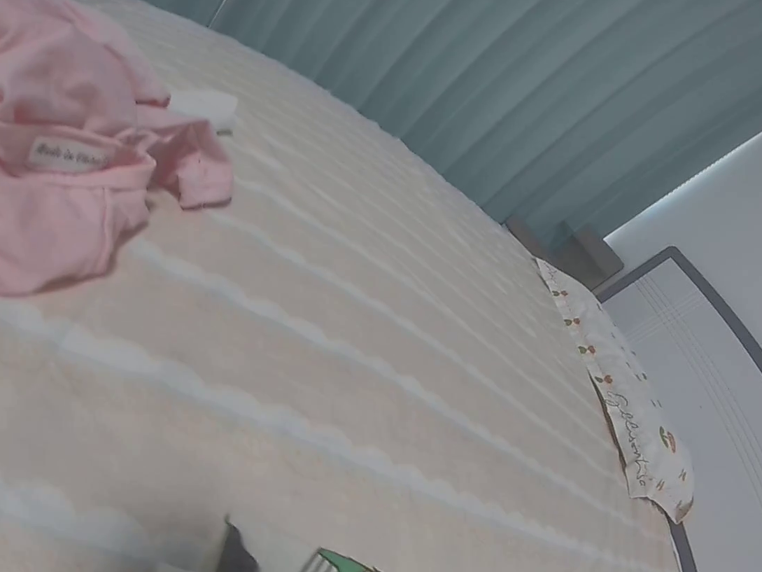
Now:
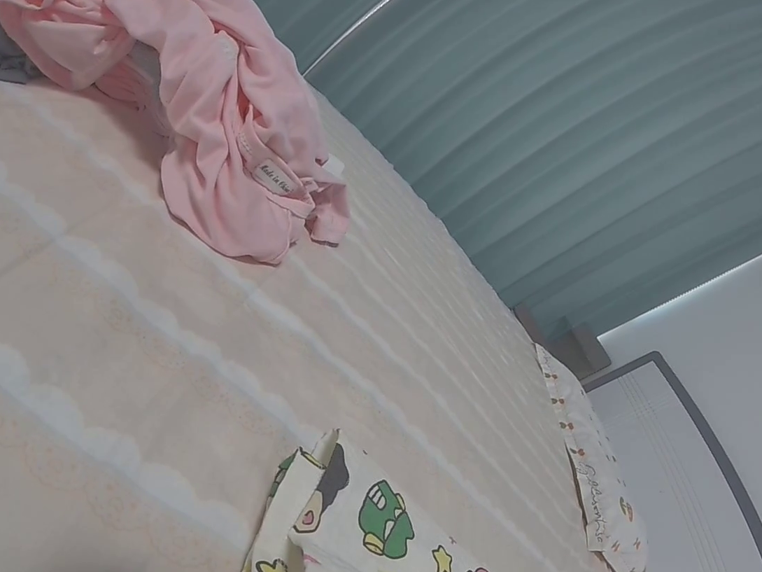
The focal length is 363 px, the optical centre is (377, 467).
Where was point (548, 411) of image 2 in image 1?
[563, 336]
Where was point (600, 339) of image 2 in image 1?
[606, 241]
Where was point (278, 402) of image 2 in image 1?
[107, 520]
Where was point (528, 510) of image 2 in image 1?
[555, 487]
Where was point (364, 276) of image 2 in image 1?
[275, 233]
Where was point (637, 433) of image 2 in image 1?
[664, 343]
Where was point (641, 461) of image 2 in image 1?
[674, 373]
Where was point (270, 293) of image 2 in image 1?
[93, 325]
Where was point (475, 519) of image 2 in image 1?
[480, 546]
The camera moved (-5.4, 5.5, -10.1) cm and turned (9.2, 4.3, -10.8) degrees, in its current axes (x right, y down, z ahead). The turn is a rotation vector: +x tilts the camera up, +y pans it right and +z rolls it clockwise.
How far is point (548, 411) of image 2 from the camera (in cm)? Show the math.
In image 1: (563, 336)
Lens distortion: too large to triangulate
Estimated depth ≈ 90.8 cm
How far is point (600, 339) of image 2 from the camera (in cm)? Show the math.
In image 1: (606, 241)
Lens distortion: too large to triangulate
Estimated depth ≈ 154.2 cm
